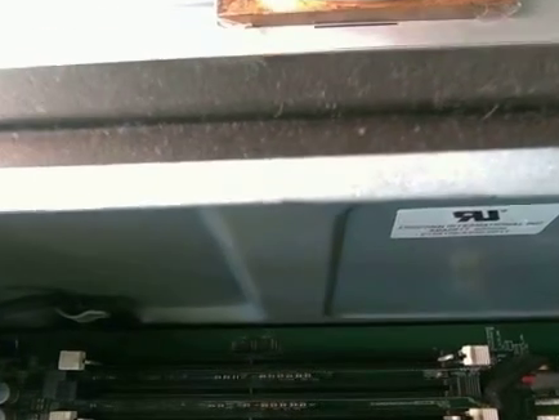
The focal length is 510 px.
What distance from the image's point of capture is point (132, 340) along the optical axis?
19.8 centimetres

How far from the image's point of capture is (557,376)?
0.15 m

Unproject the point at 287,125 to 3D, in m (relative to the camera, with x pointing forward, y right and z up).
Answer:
(0.058, 0.001, 0.010)

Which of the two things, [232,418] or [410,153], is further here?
[232,418]

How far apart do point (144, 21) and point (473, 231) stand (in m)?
0.24

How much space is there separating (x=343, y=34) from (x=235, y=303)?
0.531ft

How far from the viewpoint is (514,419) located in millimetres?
180

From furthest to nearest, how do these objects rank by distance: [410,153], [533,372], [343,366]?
[343,366], [533,372], [410,153]

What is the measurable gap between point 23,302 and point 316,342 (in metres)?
0.10

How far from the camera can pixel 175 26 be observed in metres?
0.28

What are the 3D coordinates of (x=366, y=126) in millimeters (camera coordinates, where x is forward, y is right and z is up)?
(58, 10, 9)

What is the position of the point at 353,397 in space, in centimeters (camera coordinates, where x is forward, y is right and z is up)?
(18.5, 2.7, -6.9)

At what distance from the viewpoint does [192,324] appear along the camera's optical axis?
20.0 cm

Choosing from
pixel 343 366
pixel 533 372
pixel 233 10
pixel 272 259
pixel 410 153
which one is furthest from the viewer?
pixel 233 10

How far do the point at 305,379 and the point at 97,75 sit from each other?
154 millimetres

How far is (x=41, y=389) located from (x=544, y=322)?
7.66 inches

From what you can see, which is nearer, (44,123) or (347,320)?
(44,123)

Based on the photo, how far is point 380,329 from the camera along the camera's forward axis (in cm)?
19.4

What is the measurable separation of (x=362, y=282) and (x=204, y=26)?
18.9 centimetres

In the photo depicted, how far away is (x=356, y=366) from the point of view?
18.9 centimetres

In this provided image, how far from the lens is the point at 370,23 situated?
26.9cm

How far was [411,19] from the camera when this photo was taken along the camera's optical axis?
10.55 inches
